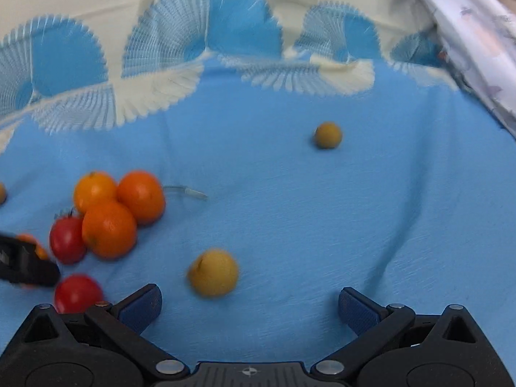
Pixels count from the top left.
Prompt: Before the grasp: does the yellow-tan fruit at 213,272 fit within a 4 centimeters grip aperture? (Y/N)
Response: Y

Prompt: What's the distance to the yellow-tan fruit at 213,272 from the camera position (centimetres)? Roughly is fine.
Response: about 14 centimeters

